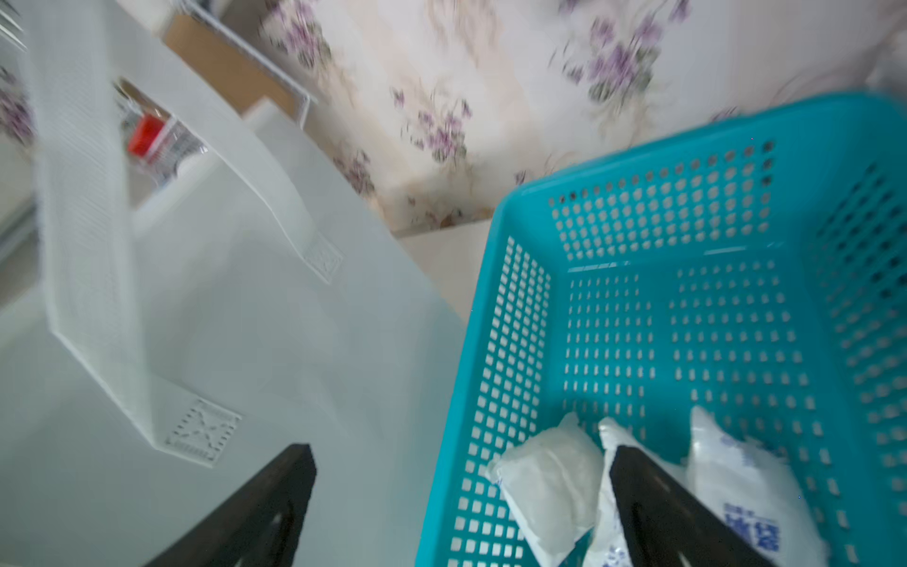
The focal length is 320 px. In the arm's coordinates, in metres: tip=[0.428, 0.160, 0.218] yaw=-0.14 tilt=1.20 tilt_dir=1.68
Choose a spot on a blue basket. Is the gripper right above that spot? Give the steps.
Blue basket: pixel (694, 270)
Where the gripper would land: (596, 513)
Error right in the picture ≈ 0.122 m
Error up in the picture ≈ 0.174 m
Picture right, in the arm's axes = (cos(yaw), sin(yaw)) = (cos(-0.14), sin(-0.14)) = (0.990, -0.140)
Picture up, in the arm's axes = (-sin(yaw), cos(yaw)) = (0.140, 0.990)
Move = error right · picture right + error up · picture up = 0.122 · (0.990, -0.140) + 0.174 · (0.140, 0.990) = (0.145, 0.155) m
New position = tip + move = (0.428, 0.160) + (0.145, 0.155) = (0.573, 0.315) m
Length of the move = √(0.145² + 0.155²) = 0.212 m
Lined up (within 0.02 m)? 0.212 ≥ 0.02, so no
